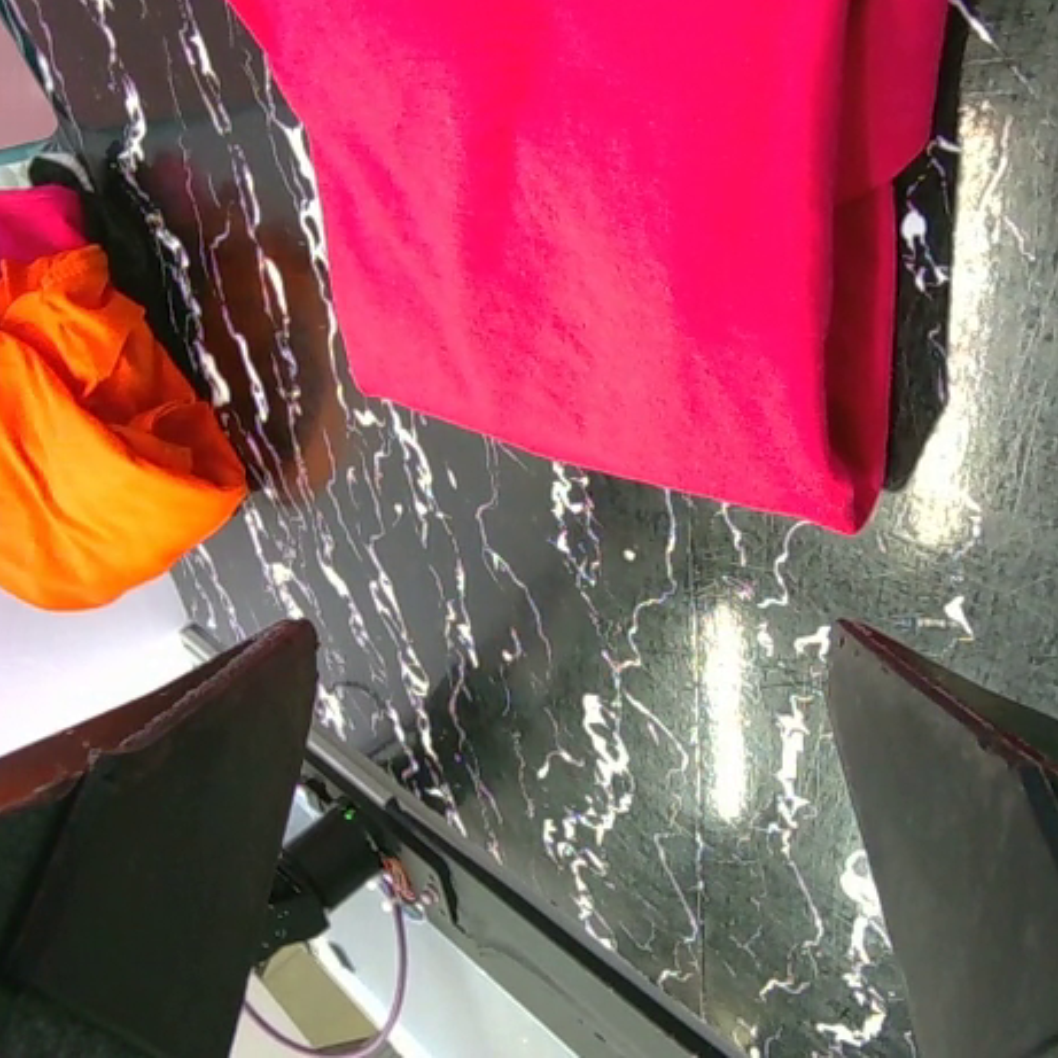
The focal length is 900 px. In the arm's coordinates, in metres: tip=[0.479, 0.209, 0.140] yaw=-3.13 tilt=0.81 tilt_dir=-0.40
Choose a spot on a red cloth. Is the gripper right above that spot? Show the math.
Red cloth: at (604, 175)
Where the gripper would land: (916, 392)
Gap right in the image ≈ -0.071 m
Gap up in the image ≈ 0.048 m
Image right, in the arm's axes = (cos(yaw), sin(yaw)) = (cos(-3.13), sin(-3.13)) = (-1.000, -0.012)
Image up, in the arm's axes = (-sin(yaw), cos(yaw)) = (0.012, -1.000)
Move = gap right × image right + gap up × image up = -0.071 × (-1.000, -0.012) + 0.048 × (0.012, -1.000) = (0.072, -0.047) m
Goal = tip + move = (0.479, 0.209) + (0.072, -0.047) = (0.551, 0.162) m
Distance to move = √(0.072² + (-0.047)²) = 0.086 m
Lined up (within 0.02 m)? 0.086 ≥ 0.02, so no
